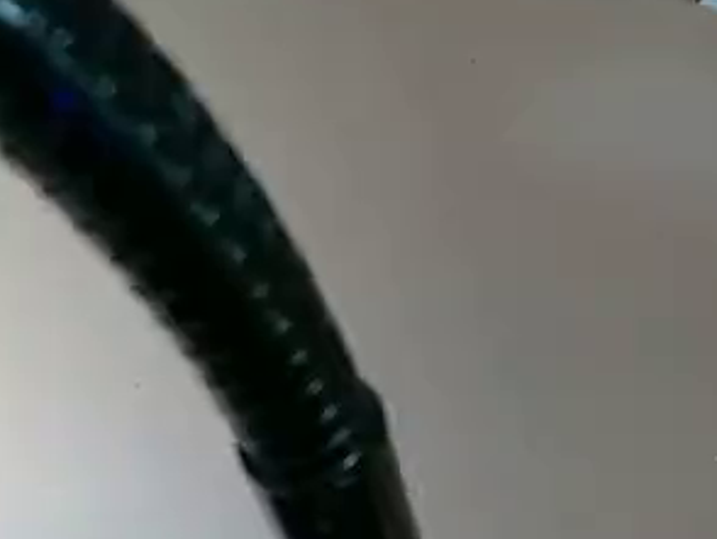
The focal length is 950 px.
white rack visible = False.
black gooseneck stem in view = True.
